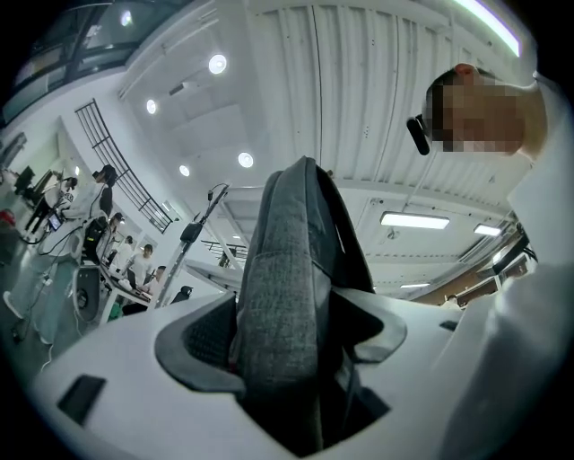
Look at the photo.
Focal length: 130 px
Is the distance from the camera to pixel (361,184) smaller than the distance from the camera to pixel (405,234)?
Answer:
Yes
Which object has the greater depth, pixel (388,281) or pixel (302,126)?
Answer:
Pixel (388,281)
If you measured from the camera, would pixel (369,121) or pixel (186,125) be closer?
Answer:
Pixel (369,121)
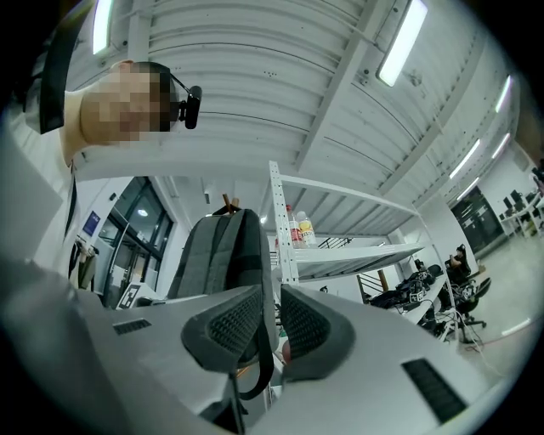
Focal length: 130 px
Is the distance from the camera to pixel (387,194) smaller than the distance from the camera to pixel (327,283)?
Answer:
Yes
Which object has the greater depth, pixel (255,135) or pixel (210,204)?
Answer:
Pixel (210,204)
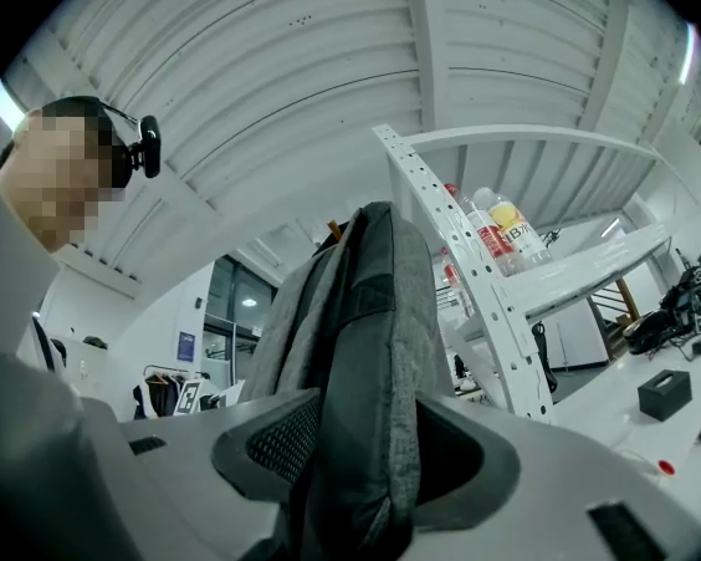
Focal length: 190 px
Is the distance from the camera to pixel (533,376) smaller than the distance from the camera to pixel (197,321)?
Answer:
Yes
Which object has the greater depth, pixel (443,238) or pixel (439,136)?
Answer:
Pixel (439,136)
